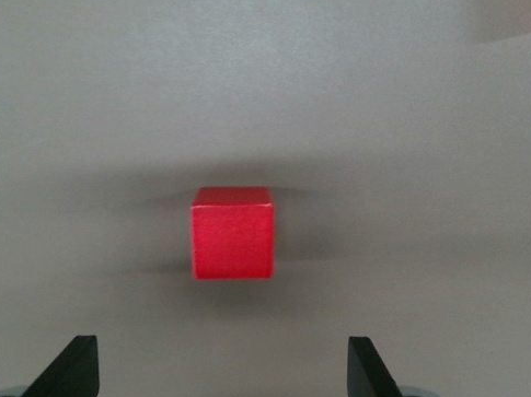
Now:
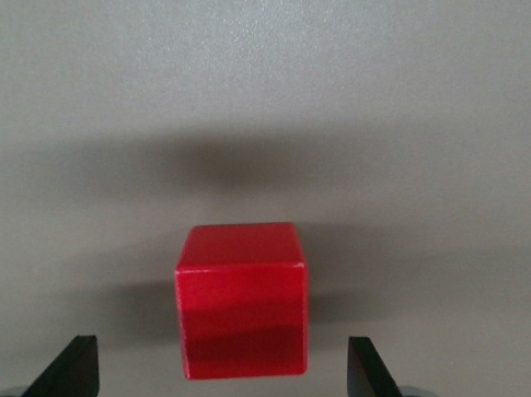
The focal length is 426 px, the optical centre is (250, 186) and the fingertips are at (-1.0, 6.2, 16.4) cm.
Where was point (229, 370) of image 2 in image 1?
[222, 272]
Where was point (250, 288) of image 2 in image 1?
[237, 219]
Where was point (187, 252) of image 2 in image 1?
[199, 197]
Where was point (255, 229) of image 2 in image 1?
[243, 189]
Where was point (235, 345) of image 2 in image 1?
[227, 255]
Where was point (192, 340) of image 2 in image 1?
[199, 251]
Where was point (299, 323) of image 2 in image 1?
[268, 242]
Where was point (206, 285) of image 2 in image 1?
[210, 215]
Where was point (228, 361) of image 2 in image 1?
[222, 266]
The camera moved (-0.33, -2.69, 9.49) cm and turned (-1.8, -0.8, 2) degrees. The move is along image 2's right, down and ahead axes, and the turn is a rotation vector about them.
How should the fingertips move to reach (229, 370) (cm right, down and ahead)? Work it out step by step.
Same point in image 1: (222, 272)
Lens distortion: small
Without the rotation = (222, 272) rotated by (1.8, 0.8, -2) degrees = (231, 259)
Parallax in y = 259 − 370 = -111 px
Pixels from centre = 259 − 186 = 73 px
Depth = (focal length × move down − pixels from centre × move ahead) / parallax = (426 × (-2.69) − 73 × 9.49) / (-111) = (-1145.94 − 692.77) / (-111) = -1838.71 / (-111) = 16.6 cm
Right of the camera = (x − centre x) × depth / focal length = (229 − 250) × 16.6 / 426 = -0.8 cm
Down from the camera = (y − centre y) × depth / focal length = (370 − 186) × 16.6 / 426 = 7.2 cm
Offset = (right, down, depth) − fingertips = (-0.8, 7.2, 16.6) − (-1.0, 6.2, 16.4) = (0.2, 1.0, 0.2) cm
Between the fingers? maybe
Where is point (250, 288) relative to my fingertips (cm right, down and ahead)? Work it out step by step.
Same point in image 1: (237, 219)
Lens distortion: small
Without the rotation = (237, 219) rotated by (1.8, 0.8, -2) degrees = (244, 206)
Parallax in y = 206 − 288 = -82 px
Pixels from centre = 206 − 186 = 20 px
Depth = (focal length × move down − pixels from centre × move ahead) / parallax = (426 × (-2.69) − 20 × 9.49) / (-82) = (-1145.94 − 189.8) / (-82) = -1335.74 / (-82) = 16.3 cm
Right of the camera = (x − centre x) × depth / focal length = (250 − 250) × 16.3 / 426 = 0.0 cm
Down from the camera = (y − centre y) × depth / focal length = (288 − 186) × 16.3 / 426 = 3.9 cm
Offset = (right, down, depth) − fingertips = (0.0, 3.9, 16.3) − (-1.0, 6.2, 16.4) = (1.0, -2.3, -0.1) cm
Between the fingers? no
